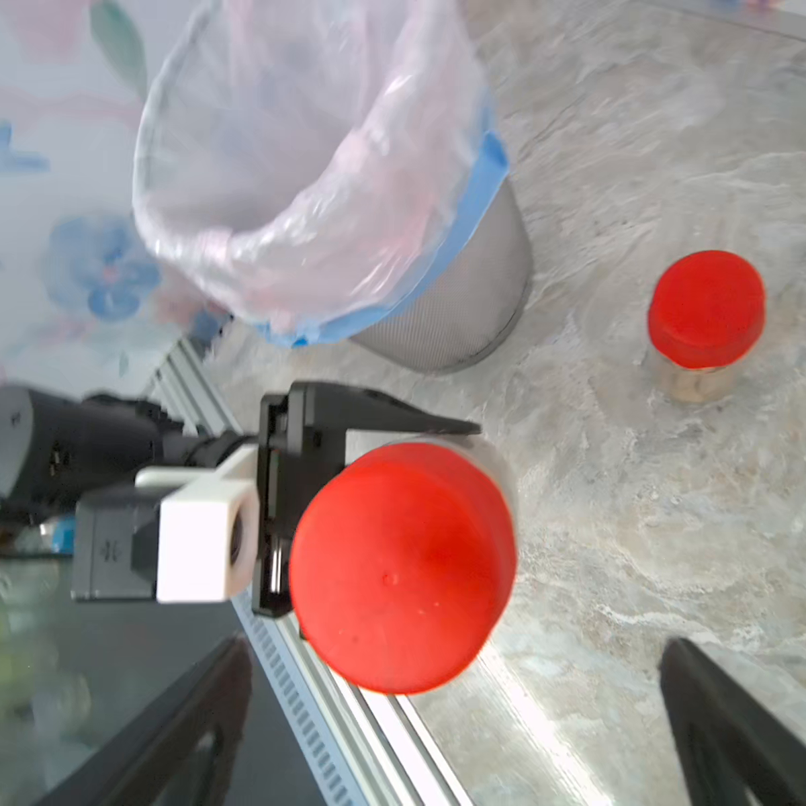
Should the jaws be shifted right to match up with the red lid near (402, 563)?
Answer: no
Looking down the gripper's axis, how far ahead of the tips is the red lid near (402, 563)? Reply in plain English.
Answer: Depth-wise, along the approach, the red lid near (402, 563) lies in front of the fingers by 3.0 cm.
